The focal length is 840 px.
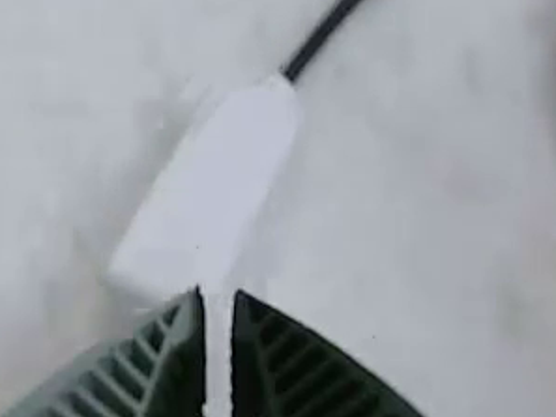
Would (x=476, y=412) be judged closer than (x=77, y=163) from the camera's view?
Yes

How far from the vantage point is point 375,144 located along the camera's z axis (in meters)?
0.180

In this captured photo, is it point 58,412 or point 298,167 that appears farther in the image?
point 298,167

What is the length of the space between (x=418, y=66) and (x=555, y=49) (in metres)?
0.029

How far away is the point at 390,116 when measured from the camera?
18.1cm

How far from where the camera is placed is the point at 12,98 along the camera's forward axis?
0.195m

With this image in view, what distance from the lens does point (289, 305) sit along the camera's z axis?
0.171 metres

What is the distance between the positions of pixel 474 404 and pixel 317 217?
47 millimetres

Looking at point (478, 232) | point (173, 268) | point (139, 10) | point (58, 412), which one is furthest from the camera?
point (139, 10)

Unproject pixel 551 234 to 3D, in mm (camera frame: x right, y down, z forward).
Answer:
(54, 5, 168)

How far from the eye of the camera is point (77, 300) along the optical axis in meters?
0.178

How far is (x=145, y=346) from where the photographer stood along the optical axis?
0.367 ft

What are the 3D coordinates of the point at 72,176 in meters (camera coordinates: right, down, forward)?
(-0.046, -0.007, 0.187)

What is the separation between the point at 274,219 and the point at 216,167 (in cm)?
2.6

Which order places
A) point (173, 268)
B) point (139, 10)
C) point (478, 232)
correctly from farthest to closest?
point (139, 10), point (478, 232), point (173, 268)

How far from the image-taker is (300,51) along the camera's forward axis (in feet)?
0.608

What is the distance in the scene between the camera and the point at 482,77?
0.181m

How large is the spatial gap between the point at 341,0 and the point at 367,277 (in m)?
0.063

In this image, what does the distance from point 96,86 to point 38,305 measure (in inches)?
2.03

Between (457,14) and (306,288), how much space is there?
0.070 m

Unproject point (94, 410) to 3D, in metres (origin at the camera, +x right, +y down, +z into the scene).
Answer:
(-0.021, 0.024, 0.100)

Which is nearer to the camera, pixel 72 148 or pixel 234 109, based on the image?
pixel 234 109

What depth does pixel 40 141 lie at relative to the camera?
19.1cm
